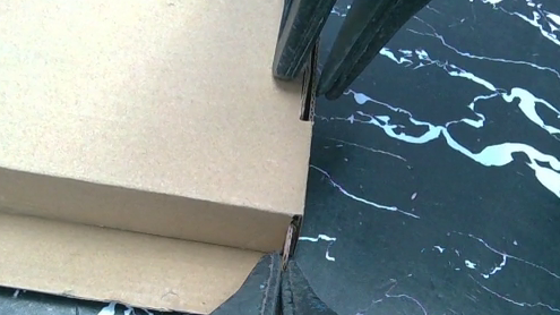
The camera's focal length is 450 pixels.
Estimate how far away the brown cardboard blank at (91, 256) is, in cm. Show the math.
Actual span ≈ 2.5 cm
Edge pixels: (85, 298), (96, 227)
Span in the image = sqrt((96 - 85)^2 + (298 - 227)^2) = 72 px
Depth = focal length * actual span / span in the image = 450 * 2.5 / 72 = 15.6 cm
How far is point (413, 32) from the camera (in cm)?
24.8
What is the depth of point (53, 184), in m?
0.138
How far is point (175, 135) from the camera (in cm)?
14.9
